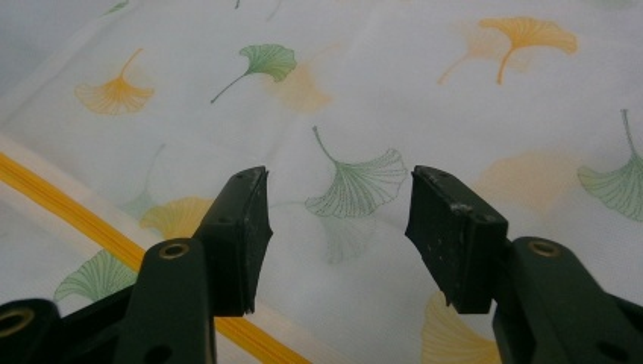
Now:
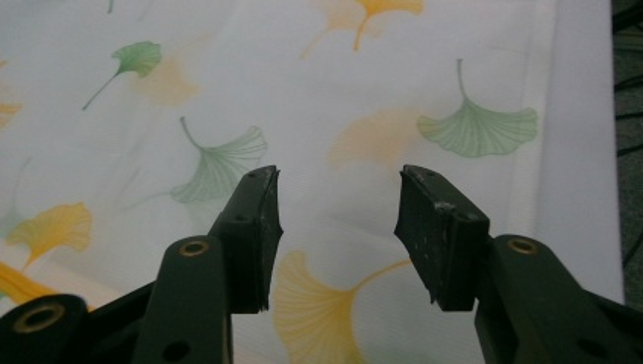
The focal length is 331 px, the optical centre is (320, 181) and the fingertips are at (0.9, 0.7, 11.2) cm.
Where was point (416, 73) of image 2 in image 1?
[572, 118]
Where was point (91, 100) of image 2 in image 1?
[220, 95]
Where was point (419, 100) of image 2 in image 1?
[576, 148]
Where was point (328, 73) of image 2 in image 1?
[469, 104]
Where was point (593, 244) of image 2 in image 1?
out of view
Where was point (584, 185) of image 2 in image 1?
out of view
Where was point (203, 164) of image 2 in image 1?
[339, 179]
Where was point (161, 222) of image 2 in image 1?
[297, 231]
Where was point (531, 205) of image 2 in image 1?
out of view
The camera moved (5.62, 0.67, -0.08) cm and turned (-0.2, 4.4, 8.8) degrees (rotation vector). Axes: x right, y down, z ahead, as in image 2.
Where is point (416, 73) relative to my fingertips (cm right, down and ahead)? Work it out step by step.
Same point in image 1: (572, 118)
Lens distortion: small
Corrected for the turn = (572, 118) rotated by (0.2, -4.4, -8.8) degrees = (523, 86)
Disparity in x = 523 - 416 = 107 px
Pixels from centre = 523 - 320 = 203 px
Depth = (focal length * move right - pixels from centre * move ahead) / disparity = (331 * 5.62 - 203 * (-0.08)) / 107 = (1860.22 - (-16.24)) / 107 = 1876.46 / 107 = 17.5 cm
Right of the camera = (x - centre x) * depth / focal length = (416 - 320) * 17.5 / 331 = 5.1 cm
Down from the camera = (y - centre y) * depth / focal length = (73 - 181) * 17.5 / 331 = -5.7 cm
From the fingertips = (right, down, depth) - fingertips = (5.1, -5.7, 17.5) - (0.9, 0.7, 11.2) = (4.2, -6.4, 6.3) cm
Would closing now pinch that exact spot? no
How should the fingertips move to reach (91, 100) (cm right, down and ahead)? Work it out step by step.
Same point in image 1: (220, 95)
Lens distortion: small
Corrected for the turn = (220, 95) rotated by (0.2, -4.4, -8.8) degrees = (179, 110)
Disparity in x = 179 - 91 = 88 px
Pixels from centre = 179 - 320 = -141 px
Depth = (focal length * move right - pixels from centre * move ahead) / disparity = (331 * 5.62 - (-141) * (-0.08)) / 88 = (1860.22 - 11.28) / 88 = 1848.94 / 88 = 21.0 cm
Right of the camera ≈ -14.7 cm
Down from the camera ≈ -5.2 cm
From the fingertips = (right, down, depth) - fingertips = (-14.7, -5.2, 21.0) - (0.9, 0.7, 11.2) = (-15.6, -5.9, 9.8) cm
Would closing now pinch that exact spot? no
